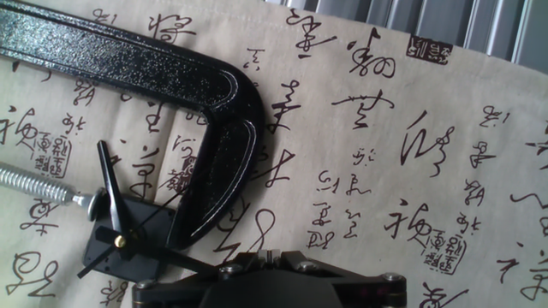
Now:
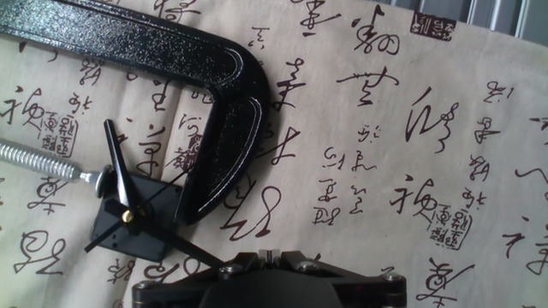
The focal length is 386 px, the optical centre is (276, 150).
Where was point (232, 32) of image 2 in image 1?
[227, 54]
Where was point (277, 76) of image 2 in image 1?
[272, 98]
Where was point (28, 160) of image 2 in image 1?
[21, 183]
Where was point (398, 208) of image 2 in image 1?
[392, 233]
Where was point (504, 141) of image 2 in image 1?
[500, 166]
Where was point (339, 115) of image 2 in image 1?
[334, 137]
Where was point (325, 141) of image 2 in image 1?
[320, 164]
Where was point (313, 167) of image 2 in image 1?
[308, 190]
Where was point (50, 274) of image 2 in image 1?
[43, 296]
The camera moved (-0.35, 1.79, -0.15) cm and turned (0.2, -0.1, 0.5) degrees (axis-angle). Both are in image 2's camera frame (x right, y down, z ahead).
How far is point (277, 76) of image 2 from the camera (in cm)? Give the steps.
Match in image 1: (272, 98)
Lens distortion: small
Without the rotation = (272, 98) rotated by (-0.2, 0.1, -0.5) degrees = (272, 99)
Parallax in y = 99 − 76 = 23 px
Pixels from centre = 99 − 150 = -51 px
Depth = (focal length × move down − pixels from centre × move ahead) / parallax = (386 × 1.79 − (-51) × (-0.15)) / 23 = (690.94 − 7.65) / 23 = 683.29 / 23 = 29.7 cm
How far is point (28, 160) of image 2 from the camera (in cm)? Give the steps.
Match in image 1: (21, 183)
Lens distortion: small
Without the rotation = (21, 183) rotated by (-0.2, 0.1, -0.5) degrees = (22, 187)
Parallax in y = 187 − 160 = 27 px
Pixels from centre = 187 − 150 = 37 px
Depth = (focal length × move down − pixels from centre × move ahead) / parallax = (386 × 1.79 − 37 × (-0.15)) / 27 = (690.94 − (-5.55)) / 27 = 696.49 / 27 = 25.8 cm
